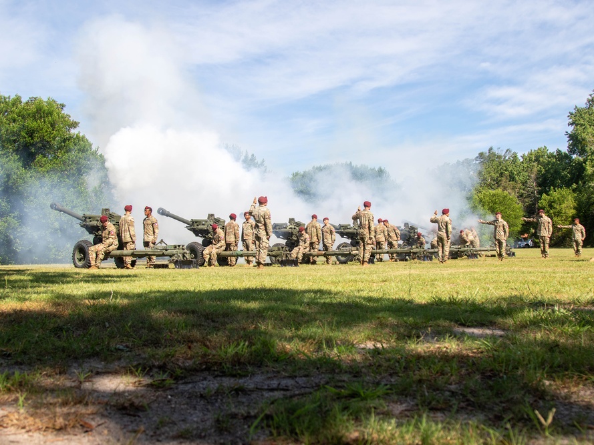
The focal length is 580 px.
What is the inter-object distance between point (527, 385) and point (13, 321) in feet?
14.1

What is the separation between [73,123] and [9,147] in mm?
7440

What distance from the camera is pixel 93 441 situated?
2551 mm

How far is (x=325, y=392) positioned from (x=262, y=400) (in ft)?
1.14

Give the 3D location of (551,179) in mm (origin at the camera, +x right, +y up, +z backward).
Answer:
(30952, 5277, -70108)

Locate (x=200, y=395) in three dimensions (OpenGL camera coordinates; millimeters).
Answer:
(-536, -957, -3206)

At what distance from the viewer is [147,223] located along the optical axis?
21346 mm

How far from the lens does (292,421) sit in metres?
2.71

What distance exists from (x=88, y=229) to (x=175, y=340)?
19.1 m

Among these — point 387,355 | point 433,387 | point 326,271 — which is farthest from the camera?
point 326,271

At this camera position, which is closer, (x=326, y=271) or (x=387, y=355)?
(x=387, y=355)

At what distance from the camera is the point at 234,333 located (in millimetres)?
4637

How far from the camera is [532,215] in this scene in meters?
76.5

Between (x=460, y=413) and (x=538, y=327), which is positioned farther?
(x=538, y=327)

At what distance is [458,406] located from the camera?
2969 millimetres

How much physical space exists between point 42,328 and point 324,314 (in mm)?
2567

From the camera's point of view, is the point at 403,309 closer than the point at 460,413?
No

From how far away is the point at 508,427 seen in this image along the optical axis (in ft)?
8.71

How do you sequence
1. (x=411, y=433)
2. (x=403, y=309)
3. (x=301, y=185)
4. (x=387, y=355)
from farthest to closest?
(x=301, y=185), (x=403, y=309), (x=387, y=355), (x=411, y=433)

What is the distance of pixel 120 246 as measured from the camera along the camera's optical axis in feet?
70.3

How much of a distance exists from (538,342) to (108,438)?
3.13m

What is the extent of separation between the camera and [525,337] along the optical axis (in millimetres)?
4477

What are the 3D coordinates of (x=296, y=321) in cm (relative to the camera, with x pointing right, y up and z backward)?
(-1, -91, -530)
